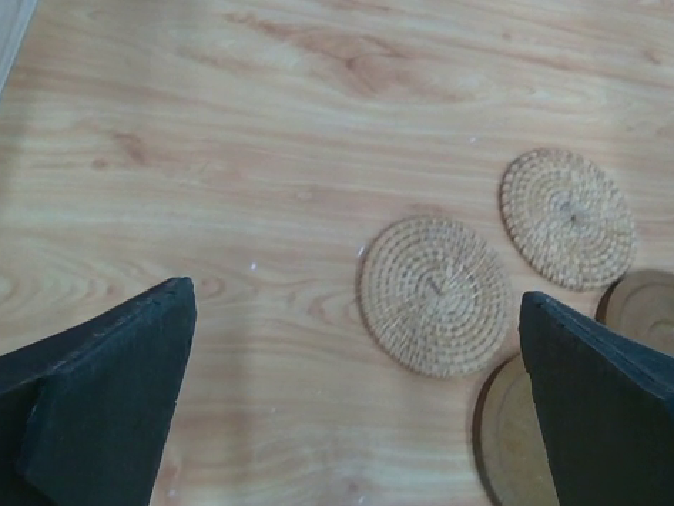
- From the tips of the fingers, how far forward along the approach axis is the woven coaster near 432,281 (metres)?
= 0.113
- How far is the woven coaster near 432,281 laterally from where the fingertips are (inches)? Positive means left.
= -1.7
